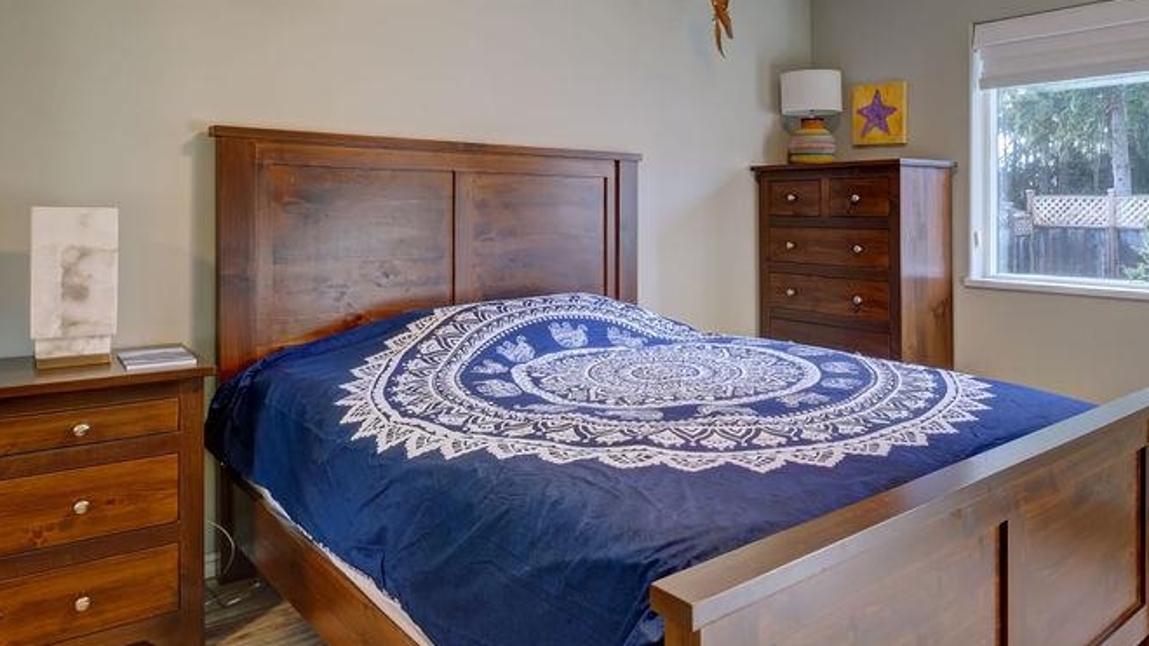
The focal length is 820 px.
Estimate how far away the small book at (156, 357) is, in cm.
226.0
